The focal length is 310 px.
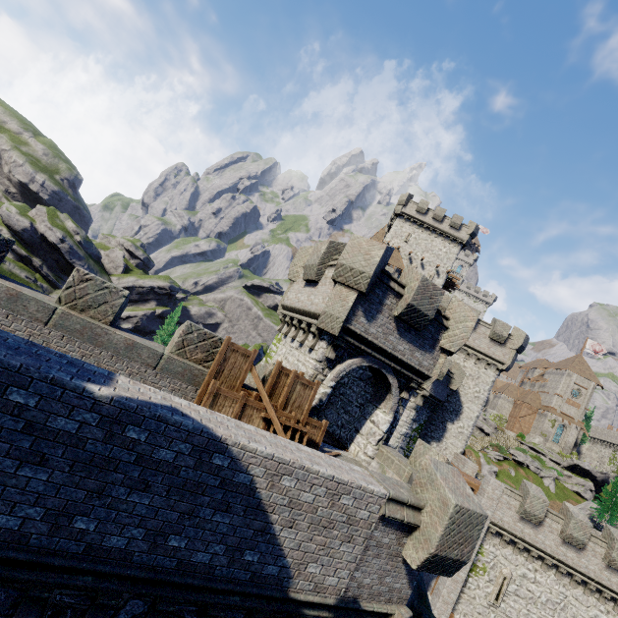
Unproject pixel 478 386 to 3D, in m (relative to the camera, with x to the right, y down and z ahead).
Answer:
(16.02, 7.32, 29.59)

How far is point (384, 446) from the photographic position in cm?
1237

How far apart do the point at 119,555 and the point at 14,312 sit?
595cm

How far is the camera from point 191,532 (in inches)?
215

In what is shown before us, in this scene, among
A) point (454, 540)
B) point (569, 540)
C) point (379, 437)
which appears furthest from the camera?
point (569, 540)

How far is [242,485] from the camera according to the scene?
575 cm

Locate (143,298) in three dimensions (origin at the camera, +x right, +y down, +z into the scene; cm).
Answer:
(-3152, -205, 6011)

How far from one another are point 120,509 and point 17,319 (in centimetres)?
544

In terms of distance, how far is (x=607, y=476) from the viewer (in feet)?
174

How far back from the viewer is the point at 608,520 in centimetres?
4095

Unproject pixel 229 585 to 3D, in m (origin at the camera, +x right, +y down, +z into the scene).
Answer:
(-1.47, 5.11, 5.81)

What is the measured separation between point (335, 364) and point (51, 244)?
56597 millimetres

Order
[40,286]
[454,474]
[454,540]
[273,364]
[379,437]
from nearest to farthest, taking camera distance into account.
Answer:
1. [454,540]
2. [454,474]
3. [273,364]
4. [379,437]
5. [40,286]

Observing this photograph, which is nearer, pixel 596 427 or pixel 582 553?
pixel 582 553

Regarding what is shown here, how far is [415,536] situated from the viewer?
7.48m

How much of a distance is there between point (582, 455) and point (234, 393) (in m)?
89.9

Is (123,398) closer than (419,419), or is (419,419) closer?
(123,398)

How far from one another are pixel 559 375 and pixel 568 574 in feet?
172

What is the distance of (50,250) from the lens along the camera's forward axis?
4986cm

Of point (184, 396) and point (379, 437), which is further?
point (379, 437)

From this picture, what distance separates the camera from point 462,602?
71.3 ft

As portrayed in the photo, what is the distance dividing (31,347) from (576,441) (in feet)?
278

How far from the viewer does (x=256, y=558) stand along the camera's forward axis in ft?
19.7
